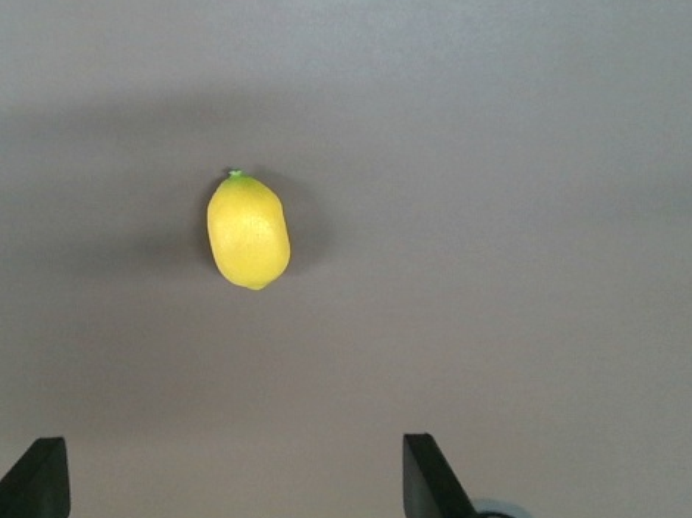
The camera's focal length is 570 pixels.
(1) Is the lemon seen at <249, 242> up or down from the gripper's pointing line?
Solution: You'd move up.
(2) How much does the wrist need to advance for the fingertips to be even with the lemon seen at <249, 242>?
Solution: Something like 10.1 inches.
